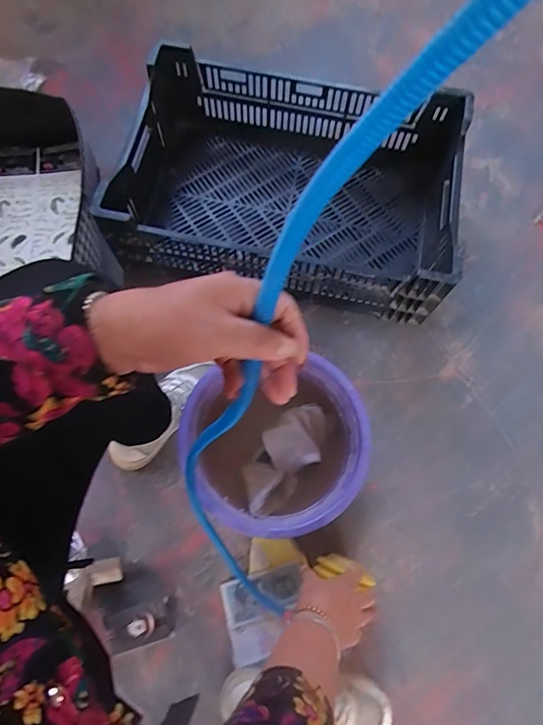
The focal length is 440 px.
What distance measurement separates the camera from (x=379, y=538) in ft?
2.419

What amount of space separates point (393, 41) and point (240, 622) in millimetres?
1354

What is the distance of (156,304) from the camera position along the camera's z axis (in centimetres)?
25.9

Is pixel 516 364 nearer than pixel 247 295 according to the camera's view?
No

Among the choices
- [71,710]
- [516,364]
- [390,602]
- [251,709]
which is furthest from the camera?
[516,364]

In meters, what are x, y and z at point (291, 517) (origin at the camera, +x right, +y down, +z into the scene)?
(0.030, 0.236, 0.669)

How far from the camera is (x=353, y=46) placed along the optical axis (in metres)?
1.107

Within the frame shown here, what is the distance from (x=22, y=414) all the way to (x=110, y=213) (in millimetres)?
502

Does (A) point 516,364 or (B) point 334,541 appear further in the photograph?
(A) point 516,364

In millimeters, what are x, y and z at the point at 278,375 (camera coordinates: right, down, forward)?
(5, 9, 304)

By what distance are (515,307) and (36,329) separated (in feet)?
2.924

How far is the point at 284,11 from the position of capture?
110.6 cm

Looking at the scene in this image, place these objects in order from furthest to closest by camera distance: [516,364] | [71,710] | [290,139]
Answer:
1. [290,139]
2. [516,364]
3. [71,710]

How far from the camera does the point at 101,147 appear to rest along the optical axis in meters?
1.099

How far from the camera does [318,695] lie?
37.7 cm

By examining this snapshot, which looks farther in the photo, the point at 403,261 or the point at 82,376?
the point at 403,261

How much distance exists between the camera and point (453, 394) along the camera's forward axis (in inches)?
32.25

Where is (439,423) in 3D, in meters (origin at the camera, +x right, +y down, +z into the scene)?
(0.307, 0.111, 0.803)

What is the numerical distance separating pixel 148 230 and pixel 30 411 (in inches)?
20.36

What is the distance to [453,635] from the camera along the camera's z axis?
704 millimetres

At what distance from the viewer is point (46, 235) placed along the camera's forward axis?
2.629 feet

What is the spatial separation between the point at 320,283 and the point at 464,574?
547 millimetres

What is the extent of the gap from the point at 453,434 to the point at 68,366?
0.715 metres
